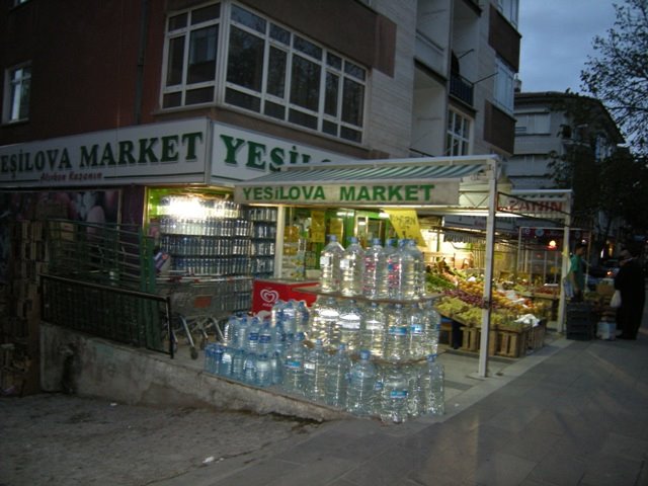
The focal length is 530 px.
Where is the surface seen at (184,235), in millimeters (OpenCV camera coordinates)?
(-2461, -134, 9320)

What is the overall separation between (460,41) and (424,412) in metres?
16.9

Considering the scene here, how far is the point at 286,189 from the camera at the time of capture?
7840 millimetres

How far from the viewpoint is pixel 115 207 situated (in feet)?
35.3

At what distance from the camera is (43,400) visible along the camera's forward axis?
8492 mm

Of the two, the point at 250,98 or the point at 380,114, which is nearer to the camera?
the point at 250,98

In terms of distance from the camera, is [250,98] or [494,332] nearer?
[494,332]

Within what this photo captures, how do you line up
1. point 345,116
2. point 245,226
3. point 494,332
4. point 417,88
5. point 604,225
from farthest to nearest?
1. point 604,225
2. point 417,88
3. point 345,116
4. point 245,226
5. point 494,332

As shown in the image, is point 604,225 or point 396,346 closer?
point 396,346

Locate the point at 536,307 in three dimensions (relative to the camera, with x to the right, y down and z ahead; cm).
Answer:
(466, 141, 1158)

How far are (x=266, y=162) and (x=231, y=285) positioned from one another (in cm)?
293

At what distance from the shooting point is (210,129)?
30.0 ft

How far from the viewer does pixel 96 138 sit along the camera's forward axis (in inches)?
441

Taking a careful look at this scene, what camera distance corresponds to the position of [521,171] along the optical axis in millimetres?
39406

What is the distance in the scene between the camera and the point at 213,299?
821cm

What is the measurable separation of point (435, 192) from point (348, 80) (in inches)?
298

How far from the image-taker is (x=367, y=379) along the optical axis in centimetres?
540

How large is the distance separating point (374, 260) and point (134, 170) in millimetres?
6403

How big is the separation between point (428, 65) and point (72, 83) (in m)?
9.83

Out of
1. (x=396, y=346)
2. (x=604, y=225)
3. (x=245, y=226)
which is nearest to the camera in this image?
(x=396, y=346)

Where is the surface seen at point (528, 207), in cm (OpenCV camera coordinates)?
(395, -70, 1022)

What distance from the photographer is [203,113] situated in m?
9.67

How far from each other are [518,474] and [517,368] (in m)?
4.03
